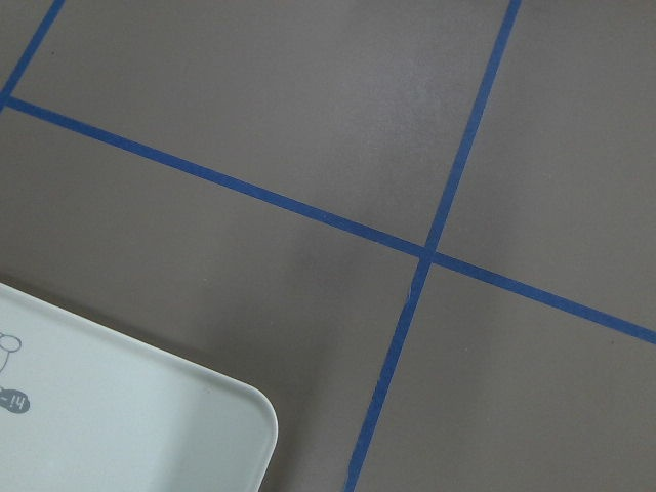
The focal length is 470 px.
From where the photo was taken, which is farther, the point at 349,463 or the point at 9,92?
the point at 9,92

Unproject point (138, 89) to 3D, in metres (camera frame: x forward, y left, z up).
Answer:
(0.426, 0.171, 0.140)

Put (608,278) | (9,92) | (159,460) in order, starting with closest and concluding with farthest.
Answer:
1. (159,460)
2. (608,278)
3. (9,92)

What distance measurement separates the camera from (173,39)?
0.437m

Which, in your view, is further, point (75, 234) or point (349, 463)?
point (75, 234)

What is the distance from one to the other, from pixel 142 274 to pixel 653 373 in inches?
16.69

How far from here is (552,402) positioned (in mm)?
375

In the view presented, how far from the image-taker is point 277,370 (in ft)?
1.241

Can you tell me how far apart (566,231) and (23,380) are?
461mm

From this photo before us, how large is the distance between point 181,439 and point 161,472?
2.8 centimetres

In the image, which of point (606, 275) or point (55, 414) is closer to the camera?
point (55, 414)

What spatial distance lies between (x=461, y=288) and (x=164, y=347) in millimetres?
247

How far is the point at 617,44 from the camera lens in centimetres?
43.9

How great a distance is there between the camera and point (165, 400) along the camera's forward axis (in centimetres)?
37.0

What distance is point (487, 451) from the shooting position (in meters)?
0.367

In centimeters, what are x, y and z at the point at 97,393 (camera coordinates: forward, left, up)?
(37.1, 18.1, -11.7)

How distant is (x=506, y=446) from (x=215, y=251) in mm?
280

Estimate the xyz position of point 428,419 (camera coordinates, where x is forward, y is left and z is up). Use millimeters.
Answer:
(371, -79, -138)

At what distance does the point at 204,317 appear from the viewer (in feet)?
1.267

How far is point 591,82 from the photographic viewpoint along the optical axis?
1.414 ft

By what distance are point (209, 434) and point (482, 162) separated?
1.045ft

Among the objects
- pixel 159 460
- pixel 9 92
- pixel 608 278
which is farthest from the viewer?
pixel 9 92

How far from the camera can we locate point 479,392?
376 millimetres
